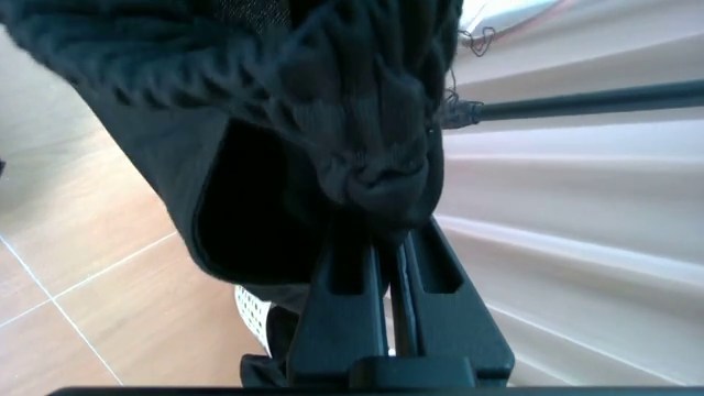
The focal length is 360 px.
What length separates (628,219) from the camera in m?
0.557

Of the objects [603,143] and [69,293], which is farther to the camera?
[69,293]

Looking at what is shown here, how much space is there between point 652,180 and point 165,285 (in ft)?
3.782

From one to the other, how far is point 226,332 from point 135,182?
56.2 cm

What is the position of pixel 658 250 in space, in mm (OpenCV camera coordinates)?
(473, 81, 536)

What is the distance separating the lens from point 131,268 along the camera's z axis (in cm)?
97.6

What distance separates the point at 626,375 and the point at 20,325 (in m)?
1.334

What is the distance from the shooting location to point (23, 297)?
852mm

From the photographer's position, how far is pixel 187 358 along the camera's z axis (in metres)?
1.102

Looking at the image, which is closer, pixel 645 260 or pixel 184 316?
pixel 645 260

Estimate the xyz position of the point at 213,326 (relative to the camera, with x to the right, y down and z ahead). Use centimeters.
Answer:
(-44.2, 41.6, 114.0)

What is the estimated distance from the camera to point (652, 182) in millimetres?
519

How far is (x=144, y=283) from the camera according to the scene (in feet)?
3.287

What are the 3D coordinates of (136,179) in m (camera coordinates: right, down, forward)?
(-0.574, -0.048, 0.945)

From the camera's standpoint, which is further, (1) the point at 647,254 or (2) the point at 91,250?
(2) the point at 91,250

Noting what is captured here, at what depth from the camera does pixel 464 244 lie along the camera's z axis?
837 mm

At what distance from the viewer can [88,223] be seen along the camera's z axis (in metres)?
0.905

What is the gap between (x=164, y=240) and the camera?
1.011 m

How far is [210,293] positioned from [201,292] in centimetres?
2.8

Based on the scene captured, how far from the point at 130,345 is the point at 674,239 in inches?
49.80
